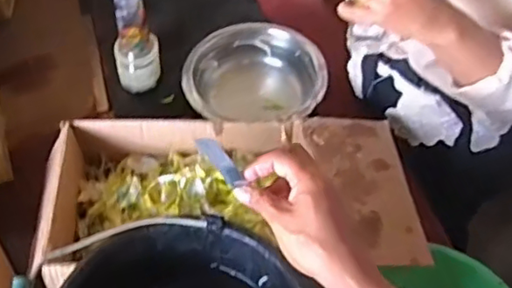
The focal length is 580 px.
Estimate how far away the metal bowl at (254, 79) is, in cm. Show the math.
Edge pixels: (181, 72), (327, 72)
Physical size ≈ 24.6 cm
Size in pixels = 327 - 181 = 146 px
Depth = focal length * physical size / size in pixels = 580 * 24.6 / 146 = 97.7 cm
